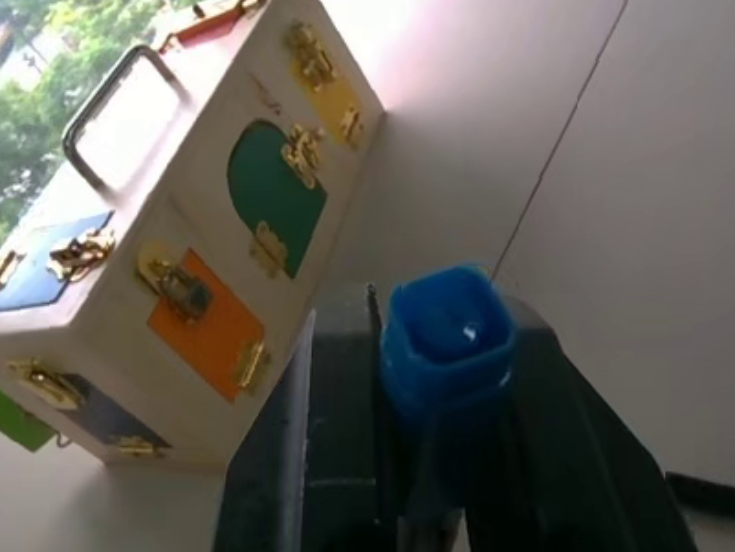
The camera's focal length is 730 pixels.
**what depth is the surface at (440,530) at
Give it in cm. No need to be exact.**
9 cm.

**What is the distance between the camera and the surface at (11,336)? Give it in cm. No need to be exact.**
33 cm.

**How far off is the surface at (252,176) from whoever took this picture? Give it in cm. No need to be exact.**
41 cm.

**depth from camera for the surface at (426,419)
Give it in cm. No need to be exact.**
7 cm.

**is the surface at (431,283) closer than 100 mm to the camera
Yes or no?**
Yes.

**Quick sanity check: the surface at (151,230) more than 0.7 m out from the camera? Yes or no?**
No.

